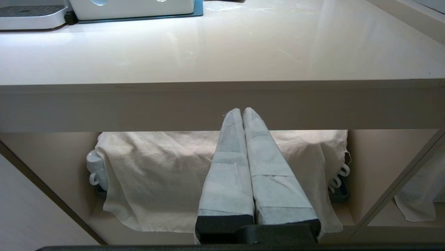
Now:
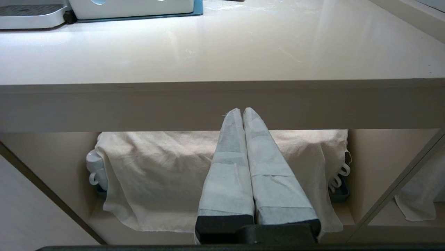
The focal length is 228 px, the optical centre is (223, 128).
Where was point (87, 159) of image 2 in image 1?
[88, 159]
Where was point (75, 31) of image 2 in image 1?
[76, 32]
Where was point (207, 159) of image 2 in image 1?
[207, 159]
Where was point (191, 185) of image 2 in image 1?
[191, 186]
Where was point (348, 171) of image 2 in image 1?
[348, 171]
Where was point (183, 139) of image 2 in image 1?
[183, 139]
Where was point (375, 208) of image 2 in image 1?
[375, 208]
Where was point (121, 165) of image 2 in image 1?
[122, 165]
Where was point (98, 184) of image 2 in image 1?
[99, 185]
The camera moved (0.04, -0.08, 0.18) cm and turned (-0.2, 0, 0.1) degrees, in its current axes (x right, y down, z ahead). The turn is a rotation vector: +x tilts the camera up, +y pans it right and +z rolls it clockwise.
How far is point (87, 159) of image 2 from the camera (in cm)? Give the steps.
Match in image 1: (88, 159)
Lens distortion: small
With the camera's turn undone = (88, 159) rotated by (0.2, 0, -0.1) degrees = (88, 158)
Disparity in x = 88 - 87 = 1 px, too small to triangulate
Depth by eye ≈ 64.1 cm
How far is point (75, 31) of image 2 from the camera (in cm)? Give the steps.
Match in image 1: (76, 32)
Lens distortion: small
With the camera's turn undone = (76, 32) rotated by (0.2, 0, -0.1) degrees = (76, 31)
Disparity in x = 76 - 75 = 1 px, too small to triangulate
Depth by eye ≈ 48.7 cm
